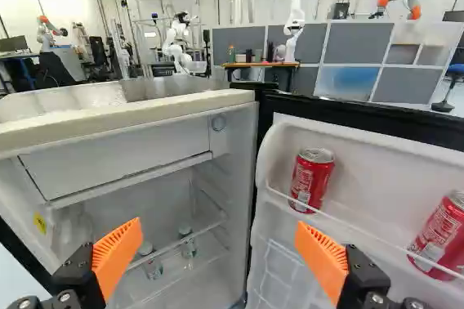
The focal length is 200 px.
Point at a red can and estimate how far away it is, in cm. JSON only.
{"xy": [312, 179], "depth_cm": 29.8}
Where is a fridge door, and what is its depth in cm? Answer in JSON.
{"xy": [368, 168], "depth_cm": 28.6}
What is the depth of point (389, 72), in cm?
291.0
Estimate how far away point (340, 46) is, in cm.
286.1
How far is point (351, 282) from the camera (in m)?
0.11
